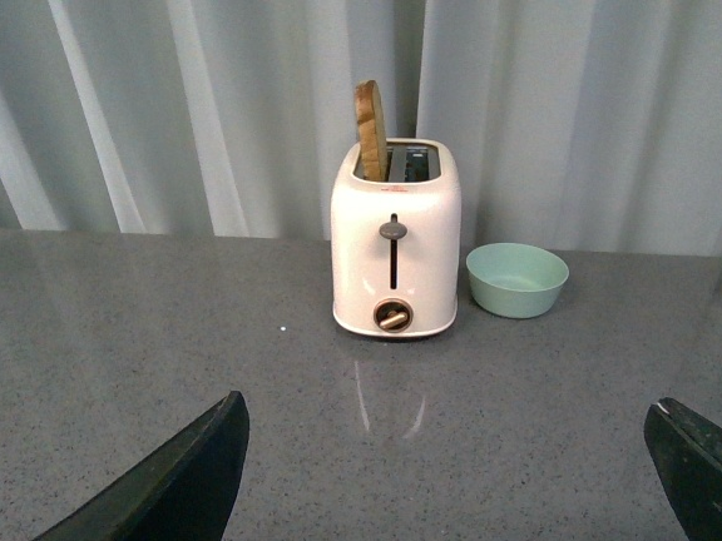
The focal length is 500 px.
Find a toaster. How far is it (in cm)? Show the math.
Pixel: (394, 226)
Edges: (331, 237), (459, 237)
Span in the image = 459 − 331 = 128 px
Real span ≈ 12.3 cm
Distance = focal length × real span ÷ span in the image = 500 × 12.3 ÷ 128 = 48.0 cm
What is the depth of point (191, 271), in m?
0.68
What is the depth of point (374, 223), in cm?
45.3
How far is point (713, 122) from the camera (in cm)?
63.2
